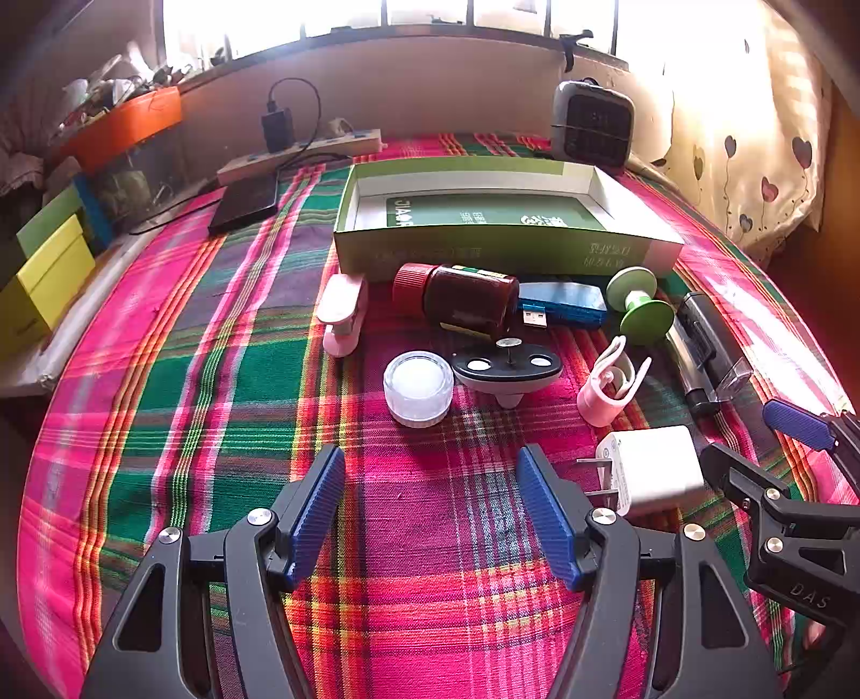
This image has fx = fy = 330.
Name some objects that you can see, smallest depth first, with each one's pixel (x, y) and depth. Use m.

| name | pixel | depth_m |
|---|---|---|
| white power adapter | [655, 470] | 0.095 |
| black and white fidget spinner | [510, 369] | 0.124 |
| clear round plastic container | [418, 385] | 0.126 |
| pink plastic holder | [613, 366] | 0.131 |
| brown bottle with red cap | [470, 300] | 0.141 |
| green plastic spool | [646, 320] | 0.144 |
| pink stapler | [342, 306] | 0.144 |
| blue USB flash drive | [584, 305] | 0.157 |
| green cardboard box | [513, 216] | 0.244 |
| white power strip | [356, 143] | 0.378 |

